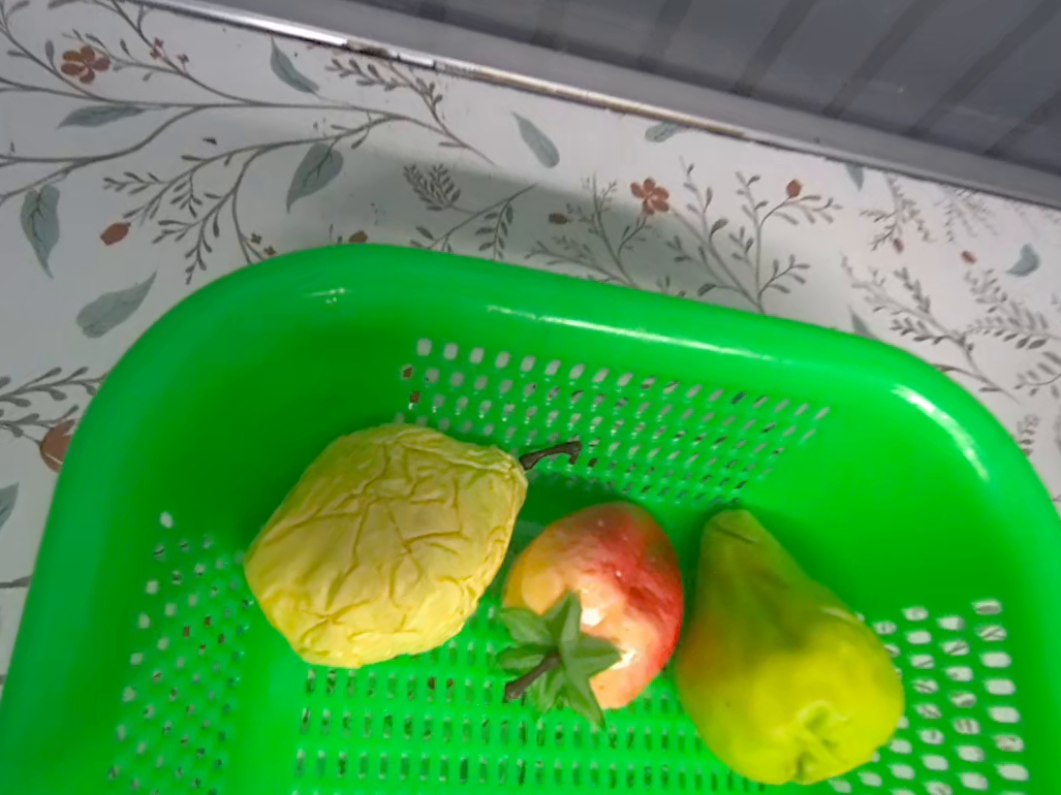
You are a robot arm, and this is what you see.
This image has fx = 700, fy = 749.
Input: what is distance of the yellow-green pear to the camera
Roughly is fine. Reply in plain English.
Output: In camera coordinates, the yellow-green pear has a depth of 21cm.
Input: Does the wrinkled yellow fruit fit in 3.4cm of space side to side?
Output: No
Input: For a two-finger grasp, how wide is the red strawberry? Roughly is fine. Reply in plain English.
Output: The red strawberry is approximately 6cm in width.
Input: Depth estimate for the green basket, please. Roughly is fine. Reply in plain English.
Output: Relative to the camera, the green basket sits at a depth of 18cm.
